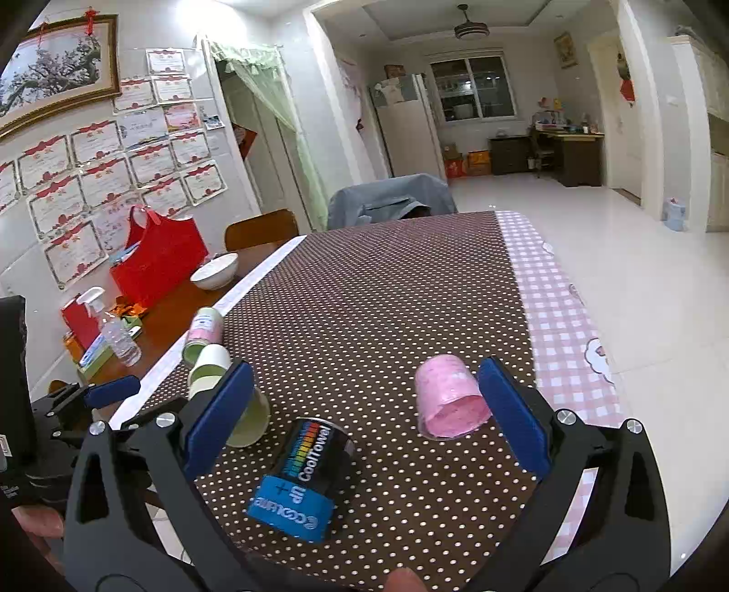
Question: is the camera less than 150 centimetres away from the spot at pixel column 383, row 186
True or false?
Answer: True

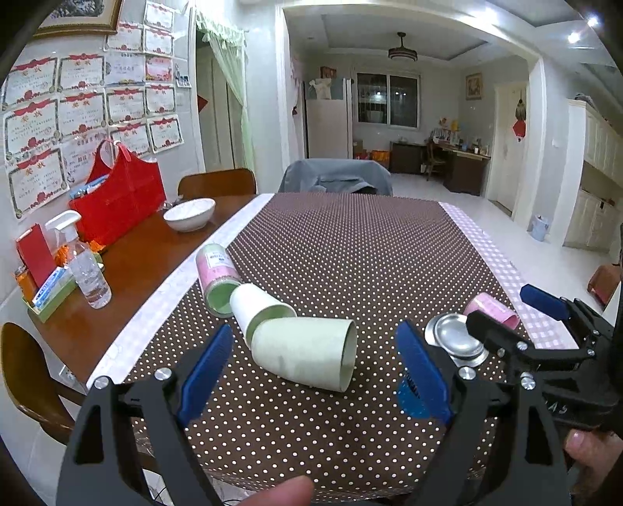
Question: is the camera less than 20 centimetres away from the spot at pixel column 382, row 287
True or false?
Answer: False

